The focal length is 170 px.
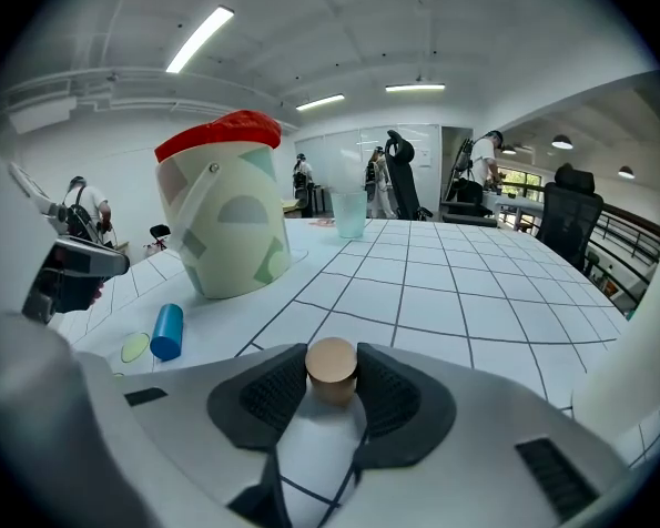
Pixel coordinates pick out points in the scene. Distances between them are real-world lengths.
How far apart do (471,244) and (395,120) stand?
16.064 ft

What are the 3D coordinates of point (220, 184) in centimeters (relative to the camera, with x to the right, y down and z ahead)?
(-11.9, -8.5, 15.3)

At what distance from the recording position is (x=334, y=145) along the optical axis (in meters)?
4.16

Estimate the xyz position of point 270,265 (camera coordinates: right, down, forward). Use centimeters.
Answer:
(-8.4, 0.2, 22.8)

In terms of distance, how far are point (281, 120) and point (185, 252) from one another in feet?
17.92

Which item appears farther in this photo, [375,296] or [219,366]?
[375,296]

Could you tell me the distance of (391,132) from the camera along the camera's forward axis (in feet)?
2.49

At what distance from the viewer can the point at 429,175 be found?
360.1cm

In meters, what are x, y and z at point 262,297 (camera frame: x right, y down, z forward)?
(-0.086, 0.043, 0.203)

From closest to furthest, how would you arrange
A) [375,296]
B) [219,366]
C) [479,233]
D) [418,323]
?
[219,366] < [418,323] < [375,296] < [479,233]

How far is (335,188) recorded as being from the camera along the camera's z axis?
4682 mm

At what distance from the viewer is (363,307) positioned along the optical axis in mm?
172

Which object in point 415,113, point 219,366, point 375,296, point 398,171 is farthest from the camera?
point 415,113

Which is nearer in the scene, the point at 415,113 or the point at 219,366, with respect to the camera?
the point at 219,366

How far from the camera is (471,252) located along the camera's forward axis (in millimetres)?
253

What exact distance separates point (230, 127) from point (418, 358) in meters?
0.25

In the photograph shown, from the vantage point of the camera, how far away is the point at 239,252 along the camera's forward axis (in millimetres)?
191

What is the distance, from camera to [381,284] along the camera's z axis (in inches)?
8.07

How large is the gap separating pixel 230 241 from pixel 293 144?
591.2 cm

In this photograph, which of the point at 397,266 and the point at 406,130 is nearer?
the point at 397,266

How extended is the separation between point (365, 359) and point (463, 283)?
0.18m

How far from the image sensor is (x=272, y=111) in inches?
134.08

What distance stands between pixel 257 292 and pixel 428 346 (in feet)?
0.67
